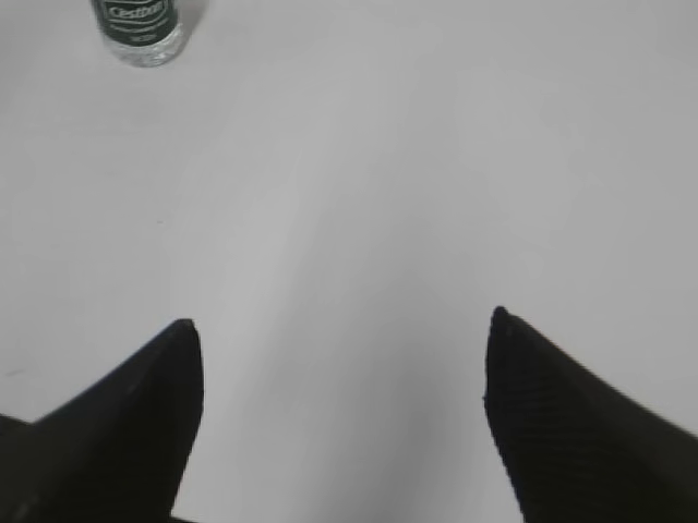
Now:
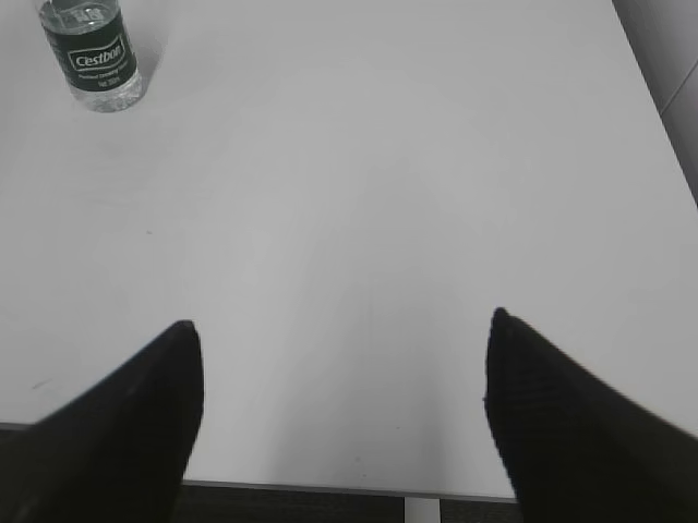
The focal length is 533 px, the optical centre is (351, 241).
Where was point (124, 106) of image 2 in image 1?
[157, 62]
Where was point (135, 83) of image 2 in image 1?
[173, 40]
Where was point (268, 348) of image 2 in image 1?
[258, 379]
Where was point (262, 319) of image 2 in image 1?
[257, 345]
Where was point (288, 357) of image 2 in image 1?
[276, 394]
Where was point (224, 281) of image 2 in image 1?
[226, 293]
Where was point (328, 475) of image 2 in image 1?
out of view
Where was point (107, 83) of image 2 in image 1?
[141, 38]
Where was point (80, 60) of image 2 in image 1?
[114, 10]
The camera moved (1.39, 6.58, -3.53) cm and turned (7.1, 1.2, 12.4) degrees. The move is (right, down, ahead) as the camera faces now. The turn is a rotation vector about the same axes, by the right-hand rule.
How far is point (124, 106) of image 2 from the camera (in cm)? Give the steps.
In image 1: (157, 62)
Lens distortion: small
Corrected for the turn = (157, 62) rotated by (-7.1, -1.2, -12.4) degrees = (124, 177)
Shift in y = 177 - 106 = 71 px
Pixels from centre = 177 - 241 = -64 px
Depth = (focal length · move down - pixels from centre · move ahead) / shift = (533 · 6.58 - (-64) · (-3.53)) / 71 = (3507.14 - 225.92) / 71 = 3281.22 / 71 = 46.2 cm
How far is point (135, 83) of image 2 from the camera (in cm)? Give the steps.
In image 1: (173, 40)
Lens distortion: small
Corrected for the turn = (173, 40) rotated by (-7.1, -1.2, -12.4) degrees = (136, 153)
Shift in y = 153 - 83 = 70 px
Pixels from centre = 153 - 241 = -88 px
Depth = (focal length · move down - pixels from centre · move ahead) / shift = (533 · 6.58 - (-88) · (-3.53)) / 70 = (3507.14 - 310.64) / 70 = 3196.5 / 70 = 45.7 cm
